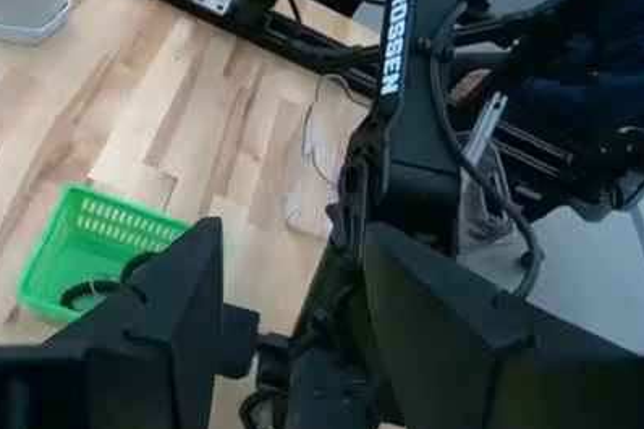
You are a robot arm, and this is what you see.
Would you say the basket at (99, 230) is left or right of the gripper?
left
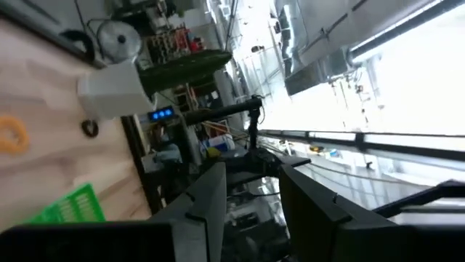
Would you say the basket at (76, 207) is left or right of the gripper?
left
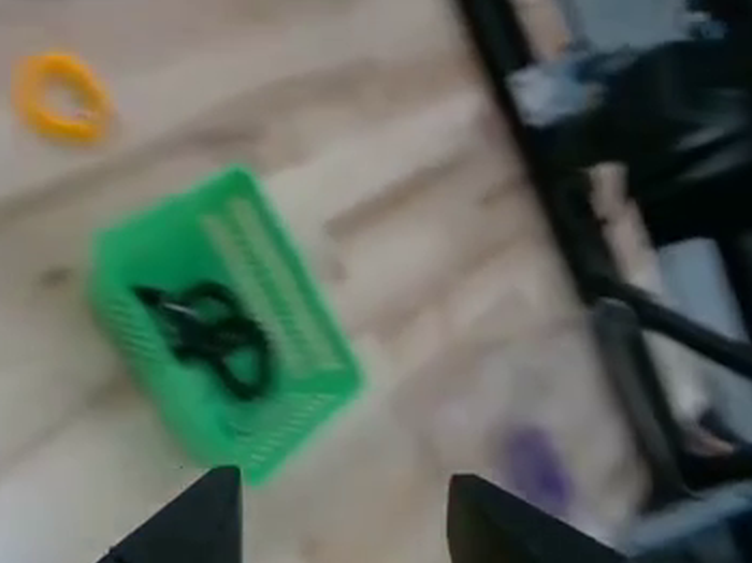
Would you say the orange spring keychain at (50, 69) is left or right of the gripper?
left
